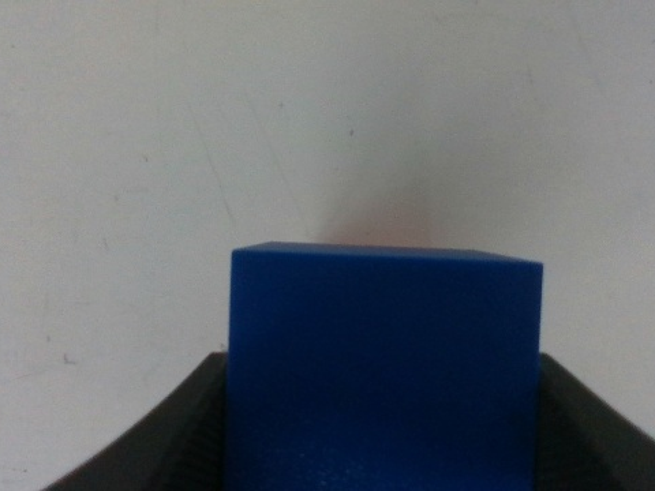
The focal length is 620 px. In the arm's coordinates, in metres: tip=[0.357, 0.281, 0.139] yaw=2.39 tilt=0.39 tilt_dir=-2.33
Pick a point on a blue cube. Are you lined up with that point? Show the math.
Blue cube: at (385, 362)
Going straight down, the gripper lands at: (366, 415)
Offset right in the picture ~ 0.003 m
Offset up in the picture ~ 0.012 m
Picture right, in the arm's axes = (cos(yaw), sin(yaw)) = (cos(2.39), sin(2.39)) = (-0.731, 0.683)
Picture up, in the arm's axes = (-sin(yaw), cos(yaw)) = (-0.683, -0.731)
Move = offset right * picture right + offset up * picture up = 0.003 * (-0.731, 0.683) + 0.012 * (-0.683, -0.731) = (-0.010, -0.007) m
Goal = tip + move = (0.357, 0.281) + (-0.010, -0.007) = (0.347, 0.274) m
Length of the move = sqrt((-0.010)**2 + (-0.007)**2) = 0.012 m
Lined up (within 0.02 m)? 0.012 < 0.02, so yes
